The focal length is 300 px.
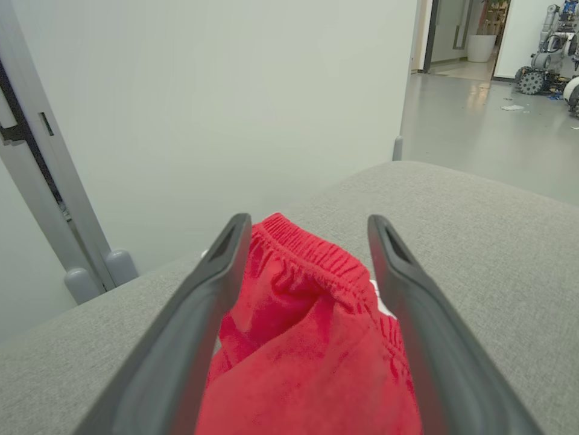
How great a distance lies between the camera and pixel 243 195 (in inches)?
27.72

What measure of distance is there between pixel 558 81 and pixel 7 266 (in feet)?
14.53

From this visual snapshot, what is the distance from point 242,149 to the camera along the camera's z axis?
653 mm

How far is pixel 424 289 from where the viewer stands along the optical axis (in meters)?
0.07

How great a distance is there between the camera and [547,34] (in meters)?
2.91

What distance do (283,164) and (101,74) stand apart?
0.41 meters

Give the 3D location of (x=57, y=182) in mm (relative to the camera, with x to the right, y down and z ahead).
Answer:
(-365, -56, 466)

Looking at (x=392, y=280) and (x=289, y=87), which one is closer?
(x=392, y=280)

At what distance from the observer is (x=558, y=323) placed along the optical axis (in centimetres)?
23.8

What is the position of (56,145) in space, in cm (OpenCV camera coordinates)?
(-35.2, -10.8, 44.6)

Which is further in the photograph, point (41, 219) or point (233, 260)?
point (41, 219)

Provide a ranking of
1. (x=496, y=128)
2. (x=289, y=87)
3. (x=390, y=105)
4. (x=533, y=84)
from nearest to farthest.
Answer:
1. (x=289, y=87)
2. (x=390, y=105)
3. (x=496, y=128)
4. (x=533, y=84)

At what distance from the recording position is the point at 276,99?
0.66 metres

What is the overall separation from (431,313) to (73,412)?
9.63 inches

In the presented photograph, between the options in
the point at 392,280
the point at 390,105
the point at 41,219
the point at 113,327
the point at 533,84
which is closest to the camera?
the point at 392,280

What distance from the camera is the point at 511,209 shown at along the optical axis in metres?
0.40

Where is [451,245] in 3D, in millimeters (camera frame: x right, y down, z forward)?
(188, 33, 334)

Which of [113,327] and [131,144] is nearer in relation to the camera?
[113,327]

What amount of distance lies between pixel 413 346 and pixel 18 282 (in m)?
0.63

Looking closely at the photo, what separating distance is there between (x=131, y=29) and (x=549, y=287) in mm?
635

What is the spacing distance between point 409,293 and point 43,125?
54.8 cm

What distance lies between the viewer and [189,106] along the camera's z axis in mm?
544

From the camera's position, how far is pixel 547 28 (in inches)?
114.03
